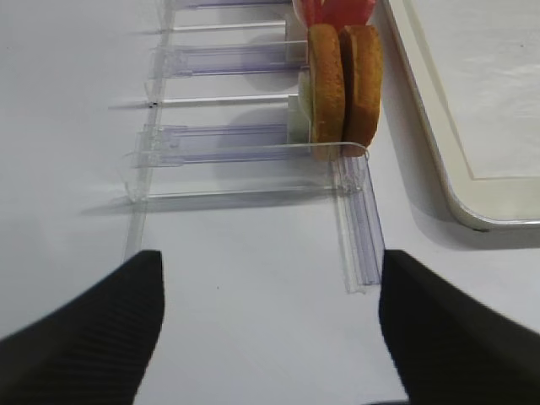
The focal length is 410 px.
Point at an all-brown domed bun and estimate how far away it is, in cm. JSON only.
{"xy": [359, 40], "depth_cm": 27.6}
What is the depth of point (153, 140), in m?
0.362
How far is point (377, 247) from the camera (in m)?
0.299
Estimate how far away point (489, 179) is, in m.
0.328
